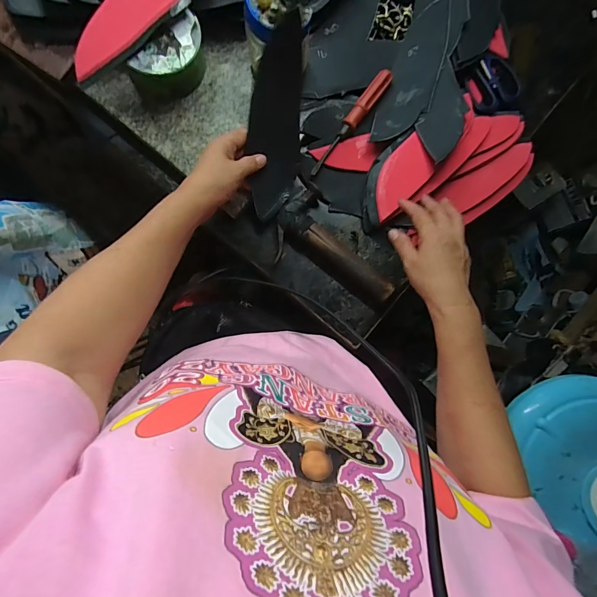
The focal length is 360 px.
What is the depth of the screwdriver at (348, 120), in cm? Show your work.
Opposite edges: (390, 71), (310, 174)
Actual size across the view ≈ 17.7 cm
Size in pixels = sqrt((390 - 310)^2 + (174 - 71)^2) = 130 px
Distance = focal length * actual size / size in pixels = 360 * 17.7 / 130 = 49.0 cm
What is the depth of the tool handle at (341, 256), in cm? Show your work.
Opposite edges: (279, 213), (387, 301)
Actual size across the view ≈ 18.6 cm
Size in pixels = sqrt((387 - 279)^2 + (301 - 213)^2) = 139 px
Distance = focal length * actual size / size in pixels = 360 * 18.6 / 139 = 48.2 cm
